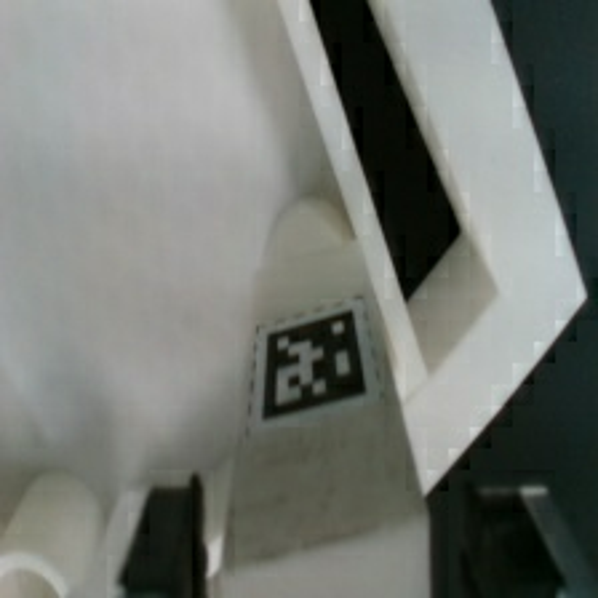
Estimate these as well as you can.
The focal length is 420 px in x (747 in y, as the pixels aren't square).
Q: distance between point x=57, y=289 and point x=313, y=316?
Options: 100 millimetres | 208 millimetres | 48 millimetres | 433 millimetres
100 millimetres
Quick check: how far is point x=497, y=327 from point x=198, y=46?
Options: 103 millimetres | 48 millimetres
103 millimetres
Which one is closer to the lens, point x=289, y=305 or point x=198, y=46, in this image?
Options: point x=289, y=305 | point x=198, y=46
point x=289, y=305
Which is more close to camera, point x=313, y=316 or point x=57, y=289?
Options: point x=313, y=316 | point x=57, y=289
point x=313, y=316
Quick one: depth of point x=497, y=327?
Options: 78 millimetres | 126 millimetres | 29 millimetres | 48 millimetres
126 millimetres
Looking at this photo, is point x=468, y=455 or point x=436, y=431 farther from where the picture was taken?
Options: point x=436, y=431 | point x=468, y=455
point x=468, y=455
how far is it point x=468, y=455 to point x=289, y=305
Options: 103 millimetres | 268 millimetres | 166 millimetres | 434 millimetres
103 millimetres
